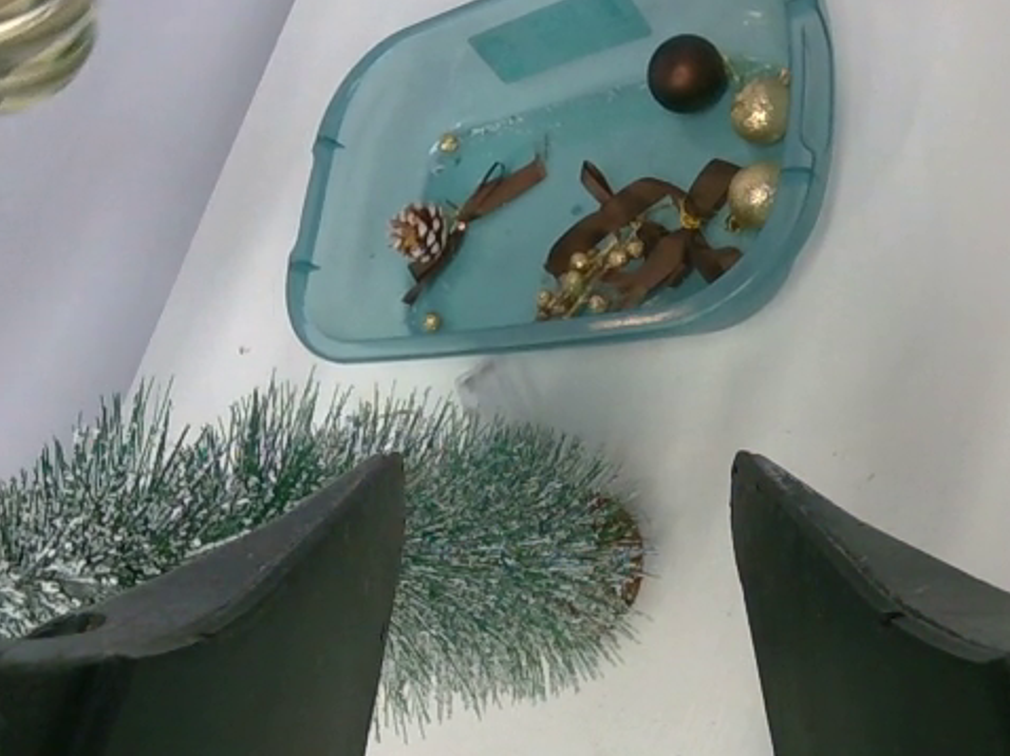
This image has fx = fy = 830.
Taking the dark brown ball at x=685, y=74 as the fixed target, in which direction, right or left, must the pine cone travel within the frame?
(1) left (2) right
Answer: 2
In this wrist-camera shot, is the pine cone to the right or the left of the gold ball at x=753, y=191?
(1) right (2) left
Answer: 2
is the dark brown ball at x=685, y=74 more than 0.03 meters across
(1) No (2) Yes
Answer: 2
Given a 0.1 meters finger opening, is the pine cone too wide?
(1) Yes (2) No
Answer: 2
